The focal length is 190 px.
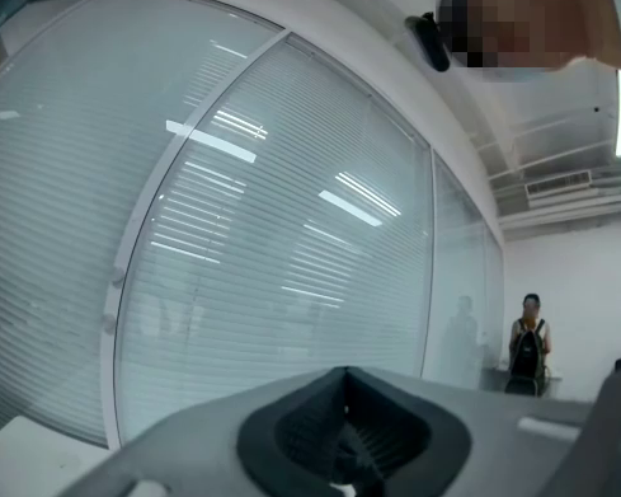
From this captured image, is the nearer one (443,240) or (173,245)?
(173,245)

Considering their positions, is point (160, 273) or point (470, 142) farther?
point (470, 142)

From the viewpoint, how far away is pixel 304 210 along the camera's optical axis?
0.742 m

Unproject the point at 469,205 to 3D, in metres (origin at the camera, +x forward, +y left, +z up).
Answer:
(1.749, -1.766, 0.548)

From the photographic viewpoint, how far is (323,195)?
800mm

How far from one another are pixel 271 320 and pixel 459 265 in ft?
5.290

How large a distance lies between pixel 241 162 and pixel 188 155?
180 mm

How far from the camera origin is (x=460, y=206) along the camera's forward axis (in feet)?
5.174

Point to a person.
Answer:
[530, 345]

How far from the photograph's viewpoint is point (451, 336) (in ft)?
3.812

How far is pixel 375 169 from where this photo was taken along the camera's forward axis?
100.7 centimetres

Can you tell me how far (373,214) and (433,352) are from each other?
3.304 feet

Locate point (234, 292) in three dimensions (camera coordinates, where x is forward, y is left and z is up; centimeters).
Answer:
(56.4, 23.6, -13.2)

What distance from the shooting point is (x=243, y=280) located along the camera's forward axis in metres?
0.585

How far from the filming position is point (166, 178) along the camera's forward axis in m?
0.521

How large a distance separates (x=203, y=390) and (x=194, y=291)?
0.988 feet

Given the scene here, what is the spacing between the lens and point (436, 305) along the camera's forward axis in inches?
42.77
